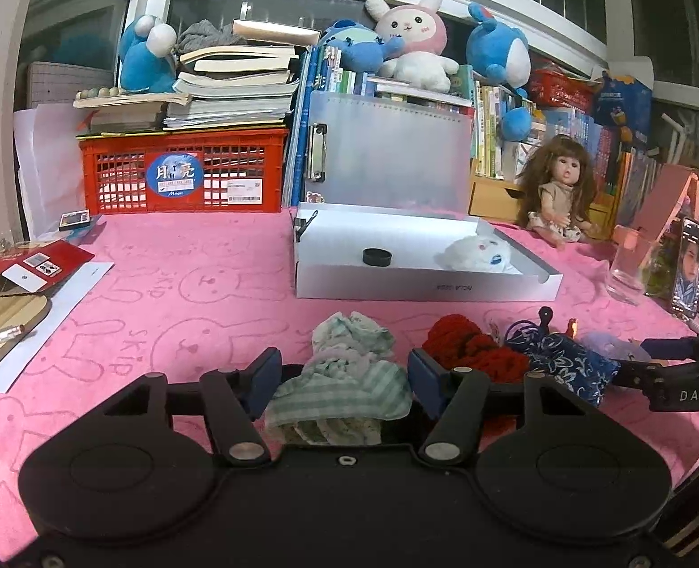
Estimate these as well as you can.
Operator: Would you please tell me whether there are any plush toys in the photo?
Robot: Yes, there are plush toys in the photo.
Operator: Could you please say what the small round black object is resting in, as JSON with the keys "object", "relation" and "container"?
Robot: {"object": "small round black object", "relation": "in", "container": "shallow white box"}
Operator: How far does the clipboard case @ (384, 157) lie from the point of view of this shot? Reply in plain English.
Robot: 555 mm or so.
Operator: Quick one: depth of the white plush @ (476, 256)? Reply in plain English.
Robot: Roughly 355 mm.
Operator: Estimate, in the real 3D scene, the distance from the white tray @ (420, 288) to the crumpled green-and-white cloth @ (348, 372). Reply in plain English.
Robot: Close to 174 mm.
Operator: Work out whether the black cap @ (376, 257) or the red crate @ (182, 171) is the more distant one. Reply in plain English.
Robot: That's the red crate.
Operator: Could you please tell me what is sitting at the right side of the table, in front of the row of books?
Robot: A doll with long brown hair
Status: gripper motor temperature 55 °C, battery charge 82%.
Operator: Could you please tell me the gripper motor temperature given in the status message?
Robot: The gripper motor temperature is 55 °C.
